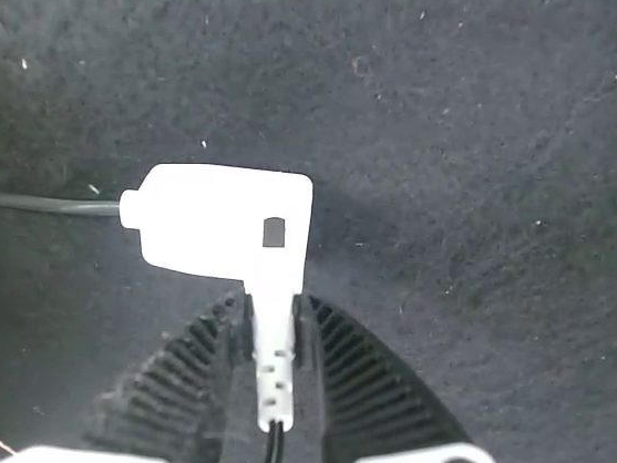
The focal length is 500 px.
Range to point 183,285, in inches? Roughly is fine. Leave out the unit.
7

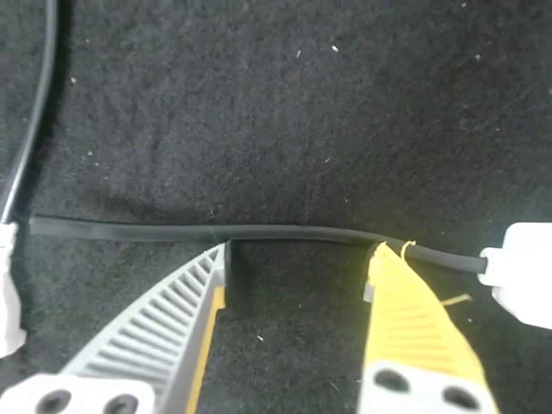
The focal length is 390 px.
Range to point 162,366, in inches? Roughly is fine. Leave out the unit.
3

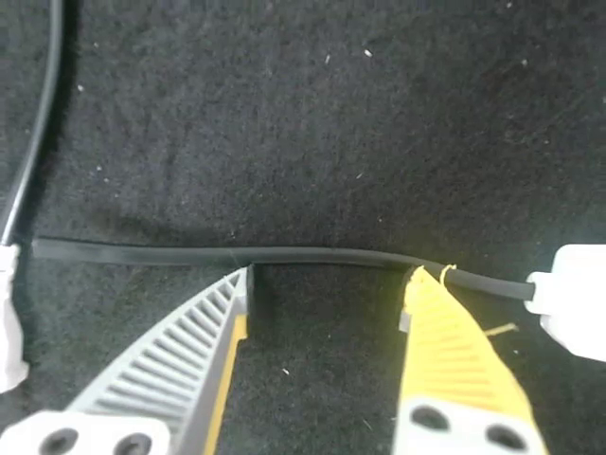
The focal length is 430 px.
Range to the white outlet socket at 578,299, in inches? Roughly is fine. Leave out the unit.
4

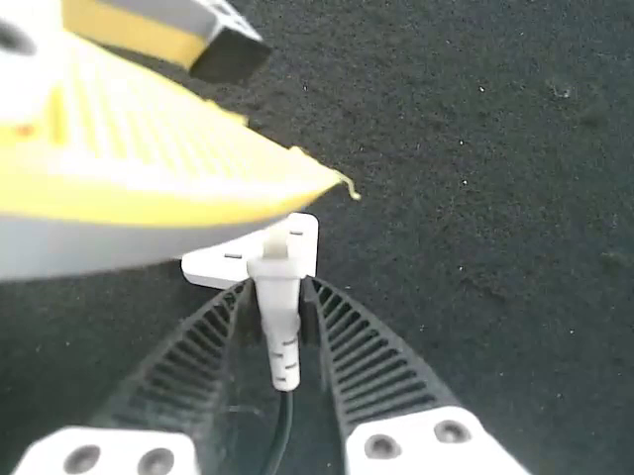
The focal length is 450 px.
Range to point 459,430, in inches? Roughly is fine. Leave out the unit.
3

